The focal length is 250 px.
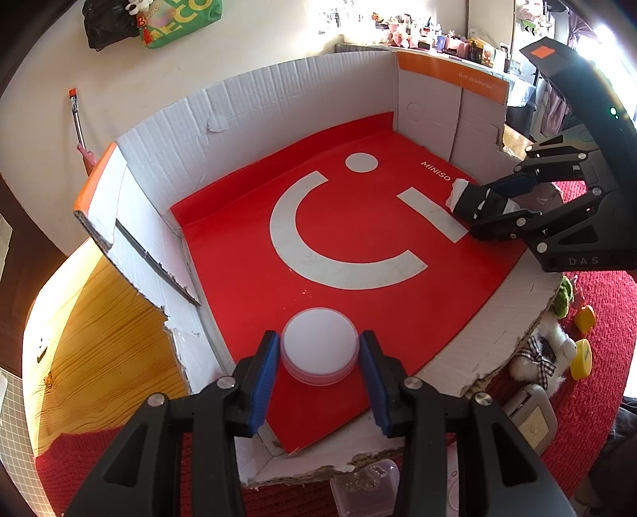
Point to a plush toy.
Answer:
[546,350]

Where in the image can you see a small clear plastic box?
(364,487)

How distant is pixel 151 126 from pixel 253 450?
0.714 feet

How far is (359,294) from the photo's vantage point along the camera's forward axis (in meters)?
0.148

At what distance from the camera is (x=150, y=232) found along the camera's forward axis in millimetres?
129

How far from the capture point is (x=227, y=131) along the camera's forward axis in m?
0.164

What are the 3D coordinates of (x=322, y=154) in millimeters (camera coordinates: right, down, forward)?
(4, -122, 224)

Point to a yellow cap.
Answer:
[582,359]

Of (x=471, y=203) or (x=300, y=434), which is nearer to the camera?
(x=300, y=434)

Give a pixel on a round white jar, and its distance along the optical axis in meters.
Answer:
(319,347), 0.115 meters

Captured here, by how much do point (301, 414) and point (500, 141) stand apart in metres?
0.256

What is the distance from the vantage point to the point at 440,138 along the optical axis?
0.202m

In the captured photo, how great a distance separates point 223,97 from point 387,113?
178 millimetres

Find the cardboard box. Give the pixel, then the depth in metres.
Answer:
(279, 100), 0.167 metres

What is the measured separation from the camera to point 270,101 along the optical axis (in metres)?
0.165

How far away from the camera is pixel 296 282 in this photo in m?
0.158

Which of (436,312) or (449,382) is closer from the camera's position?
(449,382)

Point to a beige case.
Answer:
(530, 418)

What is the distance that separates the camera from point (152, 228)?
13.6cm

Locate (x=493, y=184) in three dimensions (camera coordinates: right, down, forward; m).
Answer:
(0.144, -0.075, 0.152)

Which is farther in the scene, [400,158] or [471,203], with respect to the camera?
[400,158]

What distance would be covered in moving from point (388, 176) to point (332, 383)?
18.2 centimetres

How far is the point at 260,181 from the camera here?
21.0 cm
